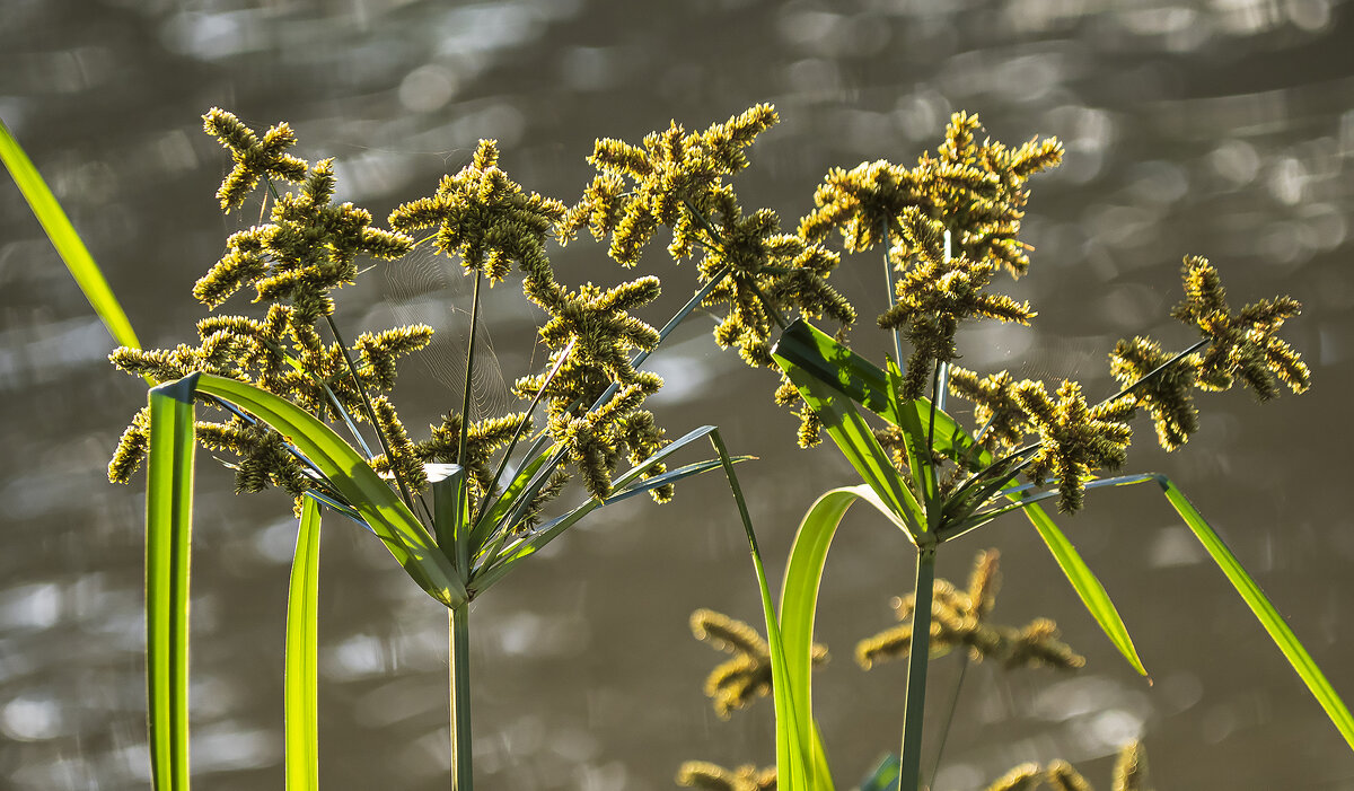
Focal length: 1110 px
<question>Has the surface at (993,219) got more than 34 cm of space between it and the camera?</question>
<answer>Yes</answer>
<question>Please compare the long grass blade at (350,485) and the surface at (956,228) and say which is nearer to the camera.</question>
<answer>The long grass blade at (350,485)</answer>
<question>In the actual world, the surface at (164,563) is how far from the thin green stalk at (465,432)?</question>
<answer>12.3 cm</answer>
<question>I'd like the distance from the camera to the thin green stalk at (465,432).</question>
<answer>39.6 cm</answer>
